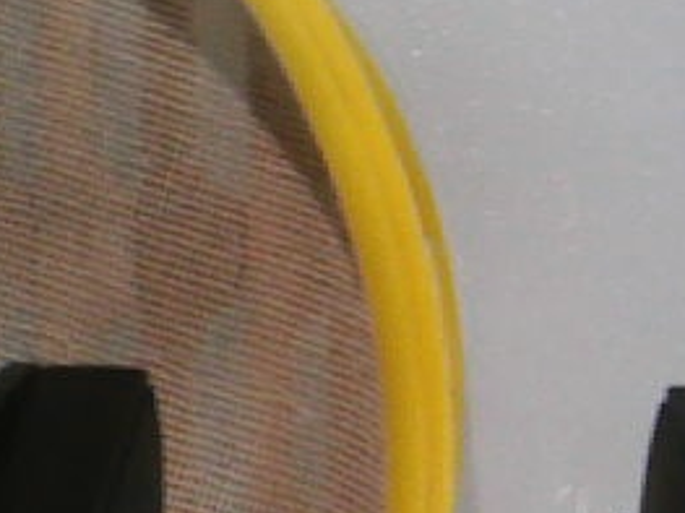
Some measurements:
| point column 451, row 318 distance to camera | 21.2 centimetres |
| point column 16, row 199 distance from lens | 20.1 centimetres |
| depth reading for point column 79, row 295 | 20.0 centimetres |
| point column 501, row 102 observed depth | 21.3 centimetres |
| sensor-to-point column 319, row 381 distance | 19.0 centimetres |
